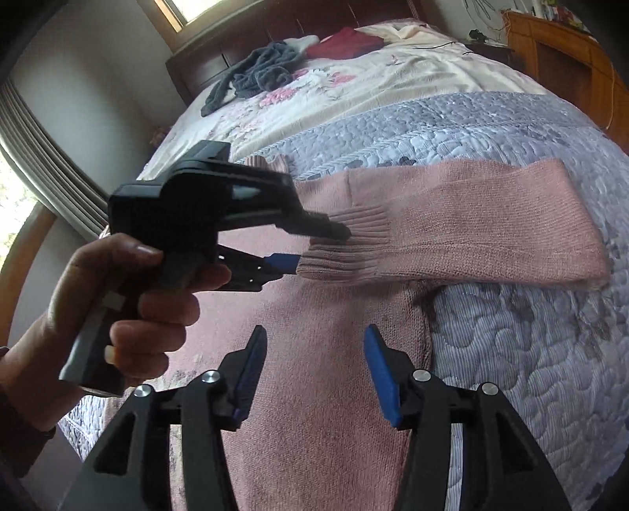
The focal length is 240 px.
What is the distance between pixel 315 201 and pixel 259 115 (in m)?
0.58

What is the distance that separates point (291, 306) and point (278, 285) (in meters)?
0.03

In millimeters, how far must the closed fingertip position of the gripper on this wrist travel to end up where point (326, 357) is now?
54

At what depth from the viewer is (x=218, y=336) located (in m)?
0.24

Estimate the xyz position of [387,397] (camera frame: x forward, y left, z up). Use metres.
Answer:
(0.077, -0.026, -0.048)

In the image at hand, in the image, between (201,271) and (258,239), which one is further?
(258,239)

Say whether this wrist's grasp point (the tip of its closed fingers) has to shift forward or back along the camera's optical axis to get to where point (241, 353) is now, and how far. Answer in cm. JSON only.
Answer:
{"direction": "back", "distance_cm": 3.5}

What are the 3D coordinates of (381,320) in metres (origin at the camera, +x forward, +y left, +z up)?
(0.168, -0.049, -0.038)

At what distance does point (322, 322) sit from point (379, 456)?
0.11 metres

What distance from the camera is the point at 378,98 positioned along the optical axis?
386 mm

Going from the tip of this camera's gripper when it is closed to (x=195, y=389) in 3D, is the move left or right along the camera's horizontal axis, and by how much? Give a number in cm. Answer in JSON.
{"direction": "left", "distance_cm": 4.2}

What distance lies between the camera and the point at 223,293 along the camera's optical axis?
27.4 cm

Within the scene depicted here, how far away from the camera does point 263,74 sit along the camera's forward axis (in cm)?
73.1

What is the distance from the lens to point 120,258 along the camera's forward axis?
104 millimetres

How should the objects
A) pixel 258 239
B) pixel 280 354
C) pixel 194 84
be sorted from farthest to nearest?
pixel 194 84
pixel 258 239
pixel 280 354

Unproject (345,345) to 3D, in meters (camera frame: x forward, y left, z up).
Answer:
(0.171, -0.023, -0.058)

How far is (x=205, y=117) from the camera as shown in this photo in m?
0.95

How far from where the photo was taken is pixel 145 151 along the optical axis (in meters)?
1.50

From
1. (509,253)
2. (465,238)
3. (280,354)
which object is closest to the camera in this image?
(509,253)

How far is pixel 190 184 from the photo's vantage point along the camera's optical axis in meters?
0.12

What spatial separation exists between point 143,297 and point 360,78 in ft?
2.39

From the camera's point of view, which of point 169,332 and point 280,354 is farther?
point 280,354

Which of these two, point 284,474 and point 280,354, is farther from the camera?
point 280,354

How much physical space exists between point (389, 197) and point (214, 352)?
0.24m

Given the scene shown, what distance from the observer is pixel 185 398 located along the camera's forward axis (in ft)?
0.21

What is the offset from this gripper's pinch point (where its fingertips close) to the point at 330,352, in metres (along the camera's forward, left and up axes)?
(0.045, -0.011, -0.027)

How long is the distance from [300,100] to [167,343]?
709mm
